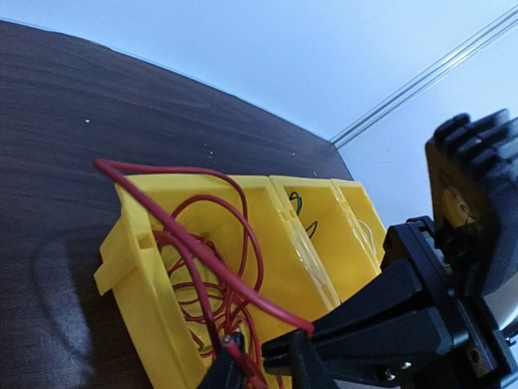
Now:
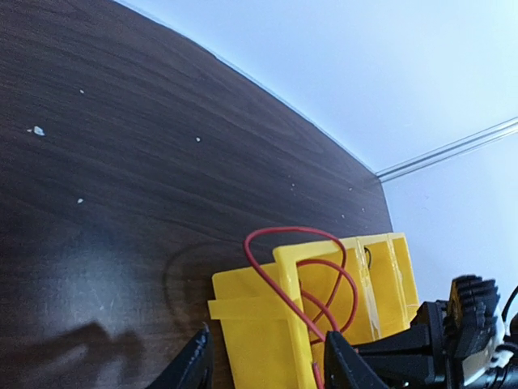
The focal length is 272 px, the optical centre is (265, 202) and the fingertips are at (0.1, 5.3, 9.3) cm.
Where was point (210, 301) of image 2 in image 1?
[95, 272]
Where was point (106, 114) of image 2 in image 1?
out of view
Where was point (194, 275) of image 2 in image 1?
[84, 251]
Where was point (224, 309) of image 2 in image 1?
[106, 278]
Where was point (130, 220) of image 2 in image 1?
[12, 202]
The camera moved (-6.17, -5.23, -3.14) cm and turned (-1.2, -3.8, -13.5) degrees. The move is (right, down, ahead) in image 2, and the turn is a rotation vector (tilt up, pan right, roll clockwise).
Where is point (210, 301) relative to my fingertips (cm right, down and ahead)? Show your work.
In image 1: (95, 272)
Lens distortion: too large to triangulate
Estimated depth ≈ 18.3 cm
Right of the camera ≈ -4.0 cm
Down from the camera ≈ 7.0 cm
From the fingertips = (right, down, depth) - fingertips = (-4.0, 7.0, 18.3) - (0.1, 5.3, 9.3) = (-4.1, 1.7, 9.0) cm
Between the fingers? no
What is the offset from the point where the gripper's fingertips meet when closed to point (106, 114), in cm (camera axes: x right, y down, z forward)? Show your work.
In image 1: out of view, so can't triangulate
Estimated depth ≈ 17.1 cm
Right of the camera ≈ -11.8 cm
Down from the camera ≈ -6.5 cm
From the fingertips = (right, down, depth) - fingertips = (-11.8, -6.5, 17.1) - (0.1, 5.3, 9.3) = (-11.9, -11.8, 7.8) cm
Between the fingers? no
